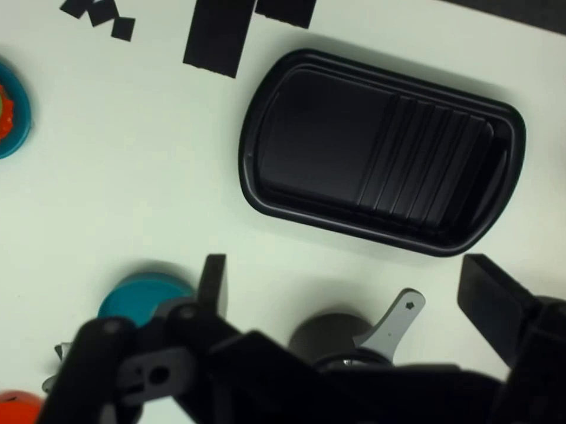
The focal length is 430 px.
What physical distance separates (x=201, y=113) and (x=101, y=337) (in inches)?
13.00

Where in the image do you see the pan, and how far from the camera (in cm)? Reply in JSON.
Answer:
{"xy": [144, 297], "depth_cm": 45.8}

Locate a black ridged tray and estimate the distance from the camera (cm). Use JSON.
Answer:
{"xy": [379, 153], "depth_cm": 42.1}

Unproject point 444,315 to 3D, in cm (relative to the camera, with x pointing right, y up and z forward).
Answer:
(17.8, -11.5, 49.0)

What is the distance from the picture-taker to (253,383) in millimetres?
84

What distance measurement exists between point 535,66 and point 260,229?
295mm

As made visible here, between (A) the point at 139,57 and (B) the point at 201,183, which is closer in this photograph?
(A) the point at 139,57

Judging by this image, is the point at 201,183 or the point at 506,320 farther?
the point at 201,183

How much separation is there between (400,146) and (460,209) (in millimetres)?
93

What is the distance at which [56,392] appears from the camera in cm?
8.5

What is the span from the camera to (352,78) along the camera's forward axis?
38.0 cm

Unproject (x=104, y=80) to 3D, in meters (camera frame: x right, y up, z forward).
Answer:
(-0.165, 0.122, 0.392)

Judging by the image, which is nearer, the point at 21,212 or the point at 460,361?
the point at 21,212

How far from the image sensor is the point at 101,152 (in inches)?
16.22

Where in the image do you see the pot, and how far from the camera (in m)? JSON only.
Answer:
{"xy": [329, 332], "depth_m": 0.441}

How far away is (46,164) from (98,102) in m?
0.083

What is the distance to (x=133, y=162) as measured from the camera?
16.42 inches

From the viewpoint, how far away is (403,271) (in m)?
0.470

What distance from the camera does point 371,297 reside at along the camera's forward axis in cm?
47.9

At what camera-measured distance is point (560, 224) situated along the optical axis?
0.458 metres
